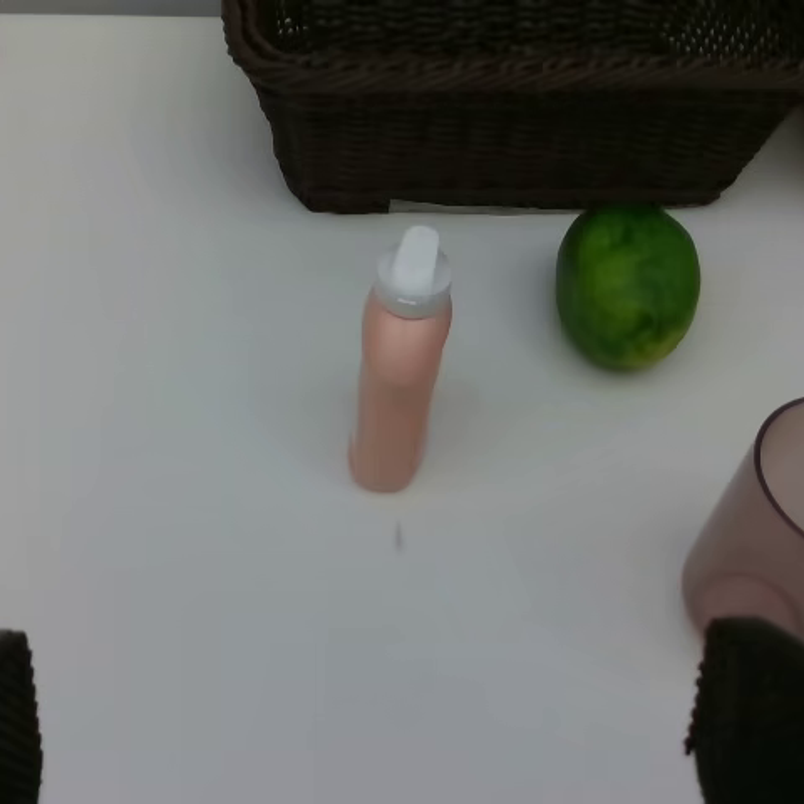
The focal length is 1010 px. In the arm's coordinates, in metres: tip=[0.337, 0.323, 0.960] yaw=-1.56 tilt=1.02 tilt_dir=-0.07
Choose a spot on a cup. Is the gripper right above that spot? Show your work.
Cup: pixel (789, 521)
Spot straight below the gripper: below the picture
Offset right in the picture ≈ 0.159 m
Offset up in the picture ≈ 0.106 m
Picture right, in the arm's axes = (cos(yaw), sin(yaw)) = (cos(-1.56), sin(-1.56)) = (0.011, -1.000)
Picture up, in the arm's axes = (-sin(yaw), cos(yaw)) = (1.000, 0.011)
Move = offset right × picture right + offset up × picture up = 0.159 × (0.011, -1.000) + 0.106 × (1.000, 0.011) = (0.108, -0.158) m
New position = tip + move = (0.337, 0.323) + (0.108, -0.158) = (0.445, 0.165) m
Length of the move = √(0.108² + (-0.158)²) = 0.191 m
Lined up (within 0.02 m)? 0.191 ≥ 0.02, so no
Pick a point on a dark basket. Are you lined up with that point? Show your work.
Dark basket: pixel (513, 118)
Spot straight below the gripper: below the picture
Offset right in the picture ≈ 0.108 m
Offset up in the picture ≈ 0.339 m
Picture right, in the arm's axes = (cos(yaw), sin(yaw)) = (cos(-1.56), sin(-1.56)) = (0.011, -1.000)
Picture up, in the arm's axes = (-sin(yaw), cos(yaw)) = (1.000, 0.011)
Move = offset right × picture right + offset up × picture up = 0.108 × (0.011, -1.000) + 0.339 × (1.000, 0.011) = (0.340, -0.104) m
New position = tip + move = (0.337, 0.323) + (0.340, -0.104) = (0.677, 0.219) m
Length of the move = √(0.340² + (-0.104)²) = 0.356 m
Lined up (within 0.02 m)? 0.356 ≥ 0.02, so no
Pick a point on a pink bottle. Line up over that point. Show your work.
Pink bottle: pixel (399, 377)
Spot straight below the gripper: below the picture
Offset right in the picture ≈ 0.044 m
Offset up in the picture ≈ 0.175 m
Picture right, in the arm's axes = (cos(yaw), sin(yaw)) = (cos(-1.56), sin(-1.56)) = (0.011, -1.000)
Picture up, in the arm's axes = (-sin(yaw), cos(yaw)) = (1.000, 0.011)
Move = offset right × picture right + offset up × picture up = 0.044 × (0.011, -1.000) + 0.175 × (1.000, 0.011) = (0.175, -0.042) m
New position = tip + move = (0.337, 0.323) + (0.175, -0.042) = (0.512, 0.281) m
Length of the move = √(0.175² + (-0.042)²) = 0.180 m
Lined up to begin with (within 0.02 m)? 0.180 ≥ 0.02, so no
